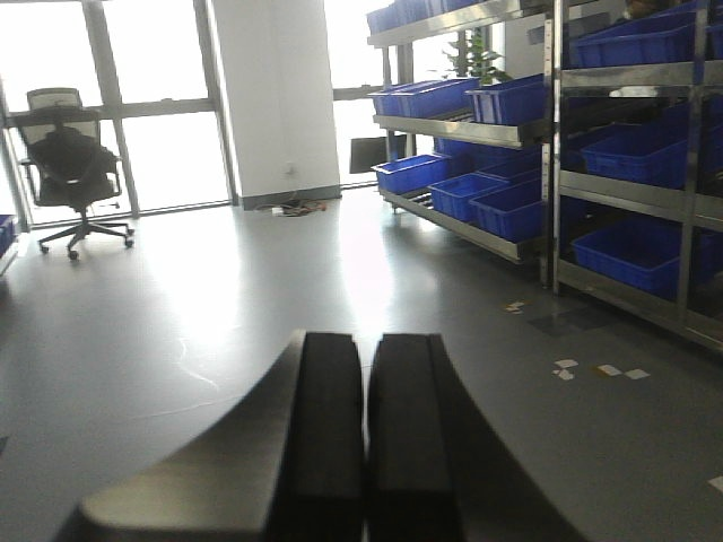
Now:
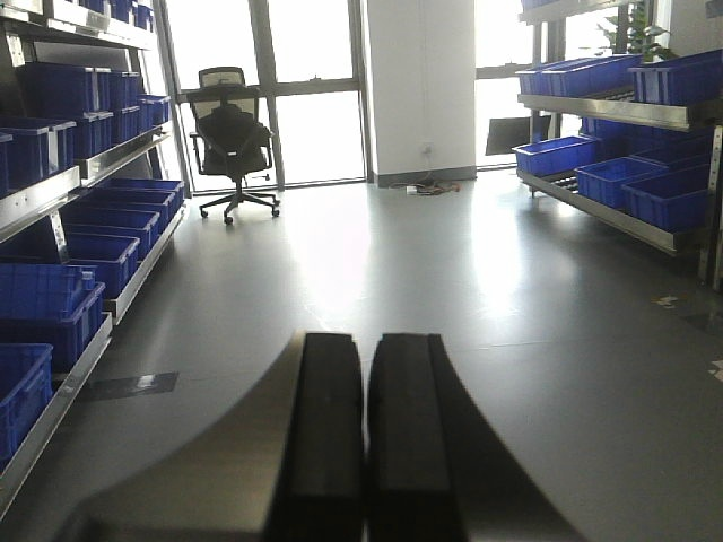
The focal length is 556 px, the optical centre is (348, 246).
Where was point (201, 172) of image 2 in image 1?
[37, 203]
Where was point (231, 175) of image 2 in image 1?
[73, 205]
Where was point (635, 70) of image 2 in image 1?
[471, 93]
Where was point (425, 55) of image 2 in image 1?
[281, 77]
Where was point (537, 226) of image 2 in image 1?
[400, 241]
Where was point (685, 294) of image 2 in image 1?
[530, 298]
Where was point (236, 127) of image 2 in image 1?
[76, 152]
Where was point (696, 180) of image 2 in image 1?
[531, 193]
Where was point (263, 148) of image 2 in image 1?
[110, 174]
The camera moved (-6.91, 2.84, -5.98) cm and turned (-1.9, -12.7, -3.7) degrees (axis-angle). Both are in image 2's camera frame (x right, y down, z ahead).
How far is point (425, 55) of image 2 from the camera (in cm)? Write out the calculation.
Same point in image 1: (281, 77)
Lens distortion: small
With the camera's turn undone = (281, 77) rotated by (1.9, 12.7, 3.7) degrees = (416, 57)
Parallax in x = 416 - 425 = -9 px, too small to triangulate
Depth by eye ~ 467.1 cm
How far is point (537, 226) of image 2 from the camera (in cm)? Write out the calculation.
Same point in image 1: (400, 241)
Lens distortion: small
With the camera's turn undone = (400, 241) rotated by (1.9, 12.7, 3.7) degrees = (530, 229)
Parallax in x = 530 - 537 = -7 px, too small to triangulate
Depth by eye ~ 345.9 cm
